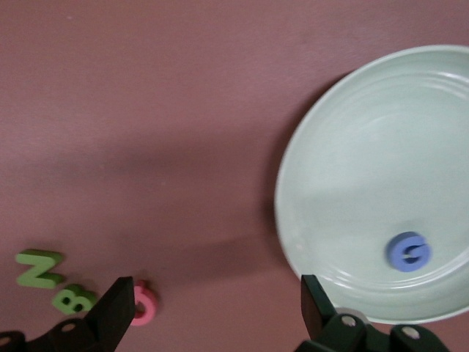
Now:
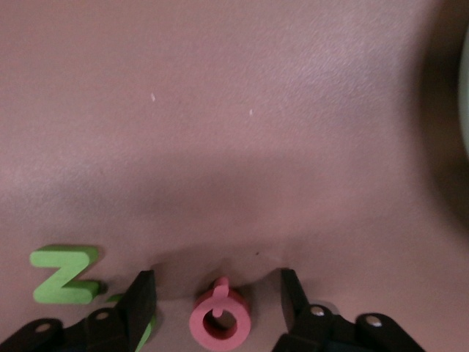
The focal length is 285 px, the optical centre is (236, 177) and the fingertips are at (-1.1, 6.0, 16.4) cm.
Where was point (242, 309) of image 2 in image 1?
[150, 300]
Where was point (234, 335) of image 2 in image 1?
[144, 316]
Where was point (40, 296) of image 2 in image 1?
[20, 281]
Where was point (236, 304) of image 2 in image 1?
[146, 298]
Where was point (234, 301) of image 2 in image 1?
[145, 296]
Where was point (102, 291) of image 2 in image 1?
[63, 281]
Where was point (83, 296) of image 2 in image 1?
[49, 284]
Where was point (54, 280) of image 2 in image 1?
[30, 272]
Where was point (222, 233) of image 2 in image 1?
[142, 254]
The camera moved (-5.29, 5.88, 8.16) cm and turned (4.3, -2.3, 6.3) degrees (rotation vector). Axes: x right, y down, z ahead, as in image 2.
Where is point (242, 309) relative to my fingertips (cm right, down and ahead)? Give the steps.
In image 1: (150, 300)
Lens distortion: small
Corrected for the turn = (150, 300) rotated by (-4.3, 2.3, -6.3) degrees = (175, 333)
Shift in x = 175 - 242 = -67 px
Pixels from centre = 175 - 236 = -61 px
Depth = (focal length * move right - pixels from centre * move ahead) / shift = (285 * (-5.29) - (-61) * 8.16) / (-67) = (-1507.65 - (-497.76)) / (-67) = -1009.89 / (-67) = 15.1 cm
Right of the camera = (x - centre x) * depth / focal length = (242 - 236) * 15.1 / 285 = 0.3 cm
Down from the camera = (y - centre y) * depth / focal length = (309 - 177) * 15.1 / 285 = 7.0 cm
From the fingertips = (right, down, depth) - fingertips = (0.3, 7.0, 15.1) - (-1.1, 6.0, 16.4) = (1.4, 1.0, -1.3) cm
Is that point where the fingertips would close? yes
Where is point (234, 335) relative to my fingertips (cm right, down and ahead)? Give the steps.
In image 1: (144, 316)
Lens distortion: small
Corrected for the turn = (144, 316) rotated by (-4.3, 2.3, -6.3) degrees = (170, 351)
Shift in x = 170 - 234 = -64 px
Pixels from centre = 170 - 236 = -66 px
Depth = (focal length * move right - pixels from centre * move ahead) / shift = (285 * (-5.29) - (-66) * 8.16) / (-64) = (-1507.65 - (-538.56)) / (-64) = -969.09 / (-64) = 15.1 cm
Right of the camera = (x - centre x) * depth / focal length = (234 - 236) * 15.1 / 285 = -0.1 cm
Down from the camera = (y - centre y) * depth / focal length = (335 - 177) * 15.1 / 285 = 8.4 cm
From the fingertips = (right, down, depth) - fingertips = (-0.1, 8.4, 15.1) - (-1.1, 6.0, 16.4) = (1.0, 2.4, -1.3) cm
Is that point where the fingertips would close? no
